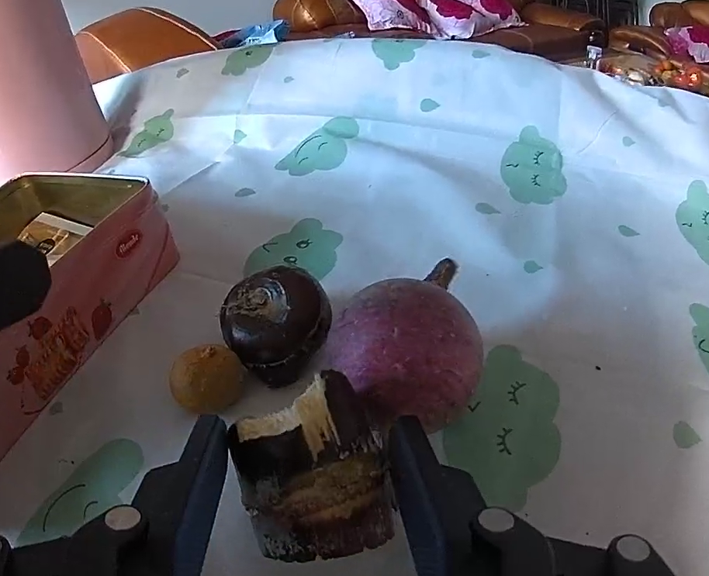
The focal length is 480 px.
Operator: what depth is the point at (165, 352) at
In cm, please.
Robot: The depth is 19.3cm.
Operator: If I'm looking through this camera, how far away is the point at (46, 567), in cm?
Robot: 6.0cm from the camera.
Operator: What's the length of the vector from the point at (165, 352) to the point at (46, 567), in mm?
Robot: About 137mm, straight-line.
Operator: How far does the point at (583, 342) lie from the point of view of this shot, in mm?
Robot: Roughly 179mm from the viewpoint.
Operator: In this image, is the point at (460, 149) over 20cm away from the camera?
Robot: yes
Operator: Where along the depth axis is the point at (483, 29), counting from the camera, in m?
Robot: 2.334m, roughly.
